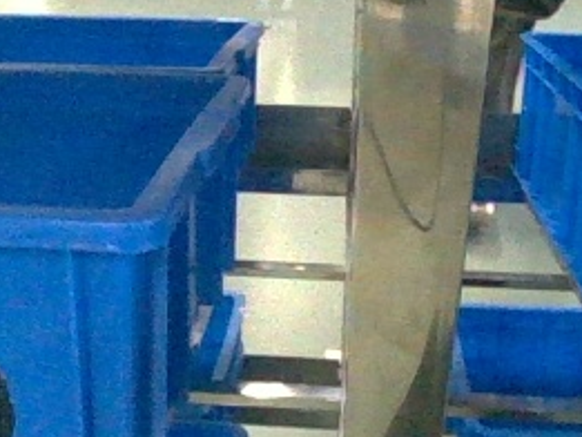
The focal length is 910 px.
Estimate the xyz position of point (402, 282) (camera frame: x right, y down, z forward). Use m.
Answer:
(0.037, 0.021, 0.302)

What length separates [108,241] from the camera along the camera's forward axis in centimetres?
39.4

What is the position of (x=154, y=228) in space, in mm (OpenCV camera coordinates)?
(-59, 4, 396)

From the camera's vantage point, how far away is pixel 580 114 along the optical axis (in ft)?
2.423

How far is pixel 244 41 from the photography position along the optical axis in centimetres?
90.3

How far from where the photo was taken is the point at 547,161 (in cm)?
89.4

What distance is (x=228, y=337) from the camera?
1251mm

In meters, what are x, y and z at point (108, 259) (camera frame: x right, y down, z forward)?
(-0.082, 0.018, 0.410)

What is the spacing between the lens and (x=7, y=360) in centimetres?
43.3

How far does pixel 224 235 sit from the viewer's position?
0.717 meters

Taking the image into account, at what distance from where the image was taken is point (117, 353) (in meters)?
0.430

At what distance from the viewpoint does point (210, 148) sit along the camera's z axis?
1.696 ft

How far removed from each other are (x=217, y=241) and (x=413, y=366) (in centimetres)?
37.5
